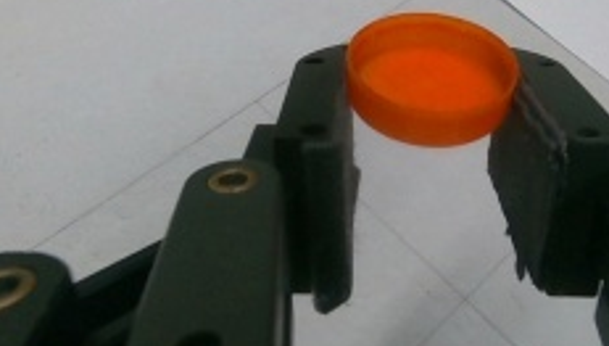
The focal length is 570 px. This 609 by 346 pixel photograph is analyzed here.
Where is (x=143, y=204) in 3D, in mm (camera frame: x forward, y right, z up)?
(176, -46, -9)

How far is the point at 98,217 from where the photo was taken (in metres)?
0.17

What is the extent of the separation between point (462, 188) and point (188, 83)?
0.10 meters

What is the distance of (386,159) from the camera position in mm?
177

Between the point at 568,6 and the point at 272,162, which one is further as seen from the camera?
the point at 568,6

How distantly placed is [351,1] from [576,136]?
0.16 meters

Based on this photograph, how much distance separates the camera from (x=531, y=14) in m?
0.20

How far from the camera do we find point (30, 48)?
8.36 inches

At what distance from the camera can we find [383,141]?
0.592 ft

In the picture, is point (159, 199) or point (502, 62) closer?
point (502, 62)

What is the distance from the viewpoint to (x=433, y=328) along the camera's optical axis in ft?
0.49

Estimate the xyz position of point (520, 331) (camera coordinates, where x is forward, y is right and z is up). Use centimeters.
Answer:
(14.6, 5.7, -4.2)

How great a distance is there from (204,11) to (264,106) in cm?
5.2

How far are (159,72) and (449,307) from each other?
0.12m

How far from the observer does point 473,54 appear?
0.09 metres

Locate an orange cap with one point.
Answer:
(433, 77)

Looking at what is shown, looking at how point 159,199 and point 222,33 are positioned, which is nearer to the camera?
point 159,199

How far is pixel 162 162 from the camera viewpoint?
0.18 m
